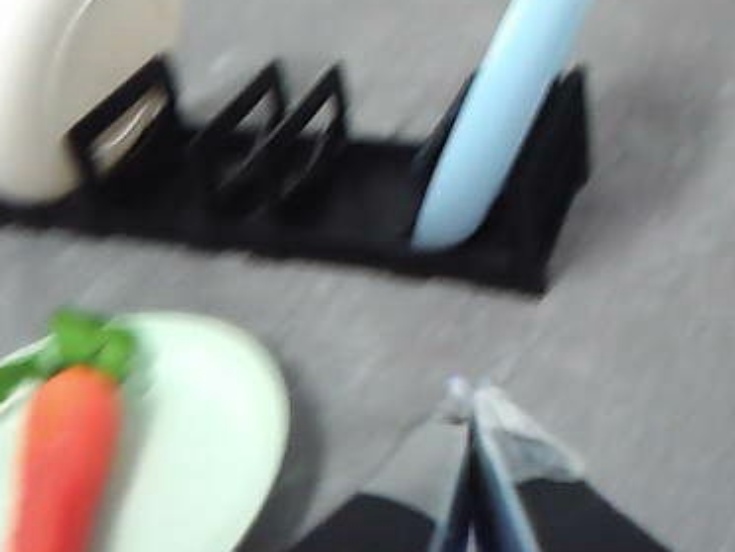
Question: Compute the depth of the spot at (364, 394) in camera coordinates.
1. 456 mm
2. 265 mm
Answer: 1

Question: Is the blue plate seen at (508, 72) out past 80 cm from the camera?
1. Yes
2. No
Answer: 2

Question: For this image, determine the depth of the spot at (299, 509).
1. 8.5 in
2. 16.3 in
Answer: 2

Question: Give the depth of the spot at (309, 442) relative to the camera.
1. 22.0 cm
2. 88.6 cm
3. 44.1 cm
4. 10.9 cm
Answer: 3

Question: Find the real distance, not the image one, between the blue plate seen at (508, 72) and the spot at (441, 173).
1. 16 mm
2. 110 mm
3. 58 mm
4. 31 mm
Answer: 3

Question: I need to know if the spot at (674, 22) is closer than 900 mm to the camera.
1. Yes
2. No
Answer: 1

